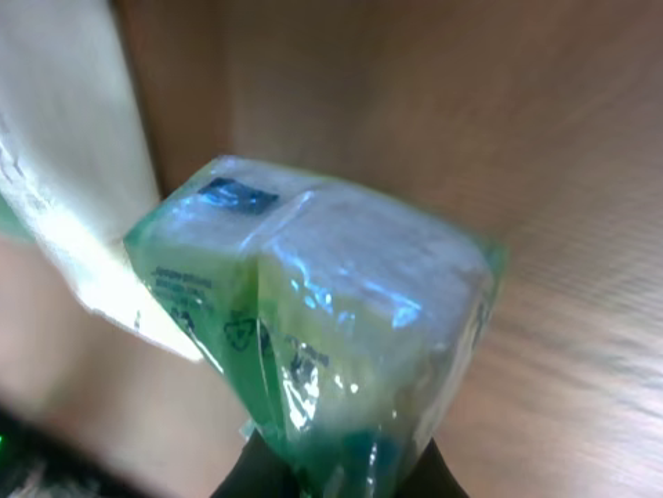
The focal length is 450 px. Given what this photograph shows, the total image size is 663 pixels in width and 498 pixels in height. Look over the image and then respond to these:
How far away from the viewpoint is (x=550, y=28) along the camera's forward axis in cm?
9.4

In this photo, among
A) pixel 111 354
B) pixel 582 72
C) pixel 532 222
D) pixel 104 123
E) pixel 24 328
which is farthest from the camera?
pixel 24 328

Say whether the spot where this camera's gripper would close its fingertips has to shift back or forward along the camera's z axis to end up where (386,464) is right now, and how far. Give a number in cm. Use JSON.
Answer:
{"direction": "back", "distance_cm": 3.4}

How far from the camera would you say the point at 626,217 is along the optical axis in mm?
107

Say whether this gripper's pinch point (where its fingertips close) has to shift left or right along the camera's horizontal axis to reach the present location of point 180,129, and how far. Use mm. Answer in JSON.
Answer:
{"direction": "left", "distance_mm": 53}

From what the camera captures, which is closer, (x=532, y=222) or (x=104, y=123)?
(x=532, y=222)

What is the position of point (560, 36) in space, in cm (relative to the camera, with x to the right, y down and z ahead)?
(4.9, -4.5, 9.4)

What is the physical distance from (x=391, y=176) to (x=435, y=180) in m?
0.013

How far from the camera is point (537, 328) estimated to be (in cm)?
13.3

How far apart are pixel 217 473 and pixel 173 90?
249 mm

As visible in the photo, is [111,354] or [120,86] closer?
[120,86]

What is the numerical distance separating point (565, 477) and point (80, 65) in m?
0.210

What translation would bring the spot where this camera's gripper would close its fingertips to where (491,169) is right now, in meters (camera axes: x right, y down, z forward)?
(0.040, -0.055, 0.020)

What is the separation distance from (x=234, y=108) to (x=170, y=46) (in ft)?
0.089

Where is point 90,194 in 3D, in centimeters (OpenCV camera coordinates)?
(-7.6, -1.7, 14.2)

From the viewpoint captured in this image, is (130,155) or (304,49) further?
(130,155)

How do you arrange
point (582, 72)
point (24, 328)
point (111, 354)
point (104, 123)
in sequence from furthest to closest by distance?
1. point (24, 328)
2. point (111, 354)
3. point (104, 123)
4. point (582, 72)

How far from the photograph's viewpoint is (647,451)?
139 millimetres

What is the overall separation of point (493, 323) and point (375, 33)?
9.1 cm

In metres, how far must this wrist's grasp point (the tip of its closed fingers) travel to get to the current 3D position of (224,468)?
0.230

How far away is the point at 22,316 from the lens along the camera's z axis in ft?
0.991

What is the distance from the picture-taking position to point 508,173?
114 mm

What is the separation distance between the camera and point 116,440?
1.146ft

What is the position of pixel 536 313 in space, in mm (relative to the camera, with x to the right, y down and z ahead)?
(61, 19, 131)

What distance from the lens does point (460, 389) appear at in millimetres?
160

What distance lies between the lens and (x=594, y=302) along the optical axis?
0.397ft

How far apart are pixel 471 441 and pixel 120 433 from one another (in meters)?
0.275
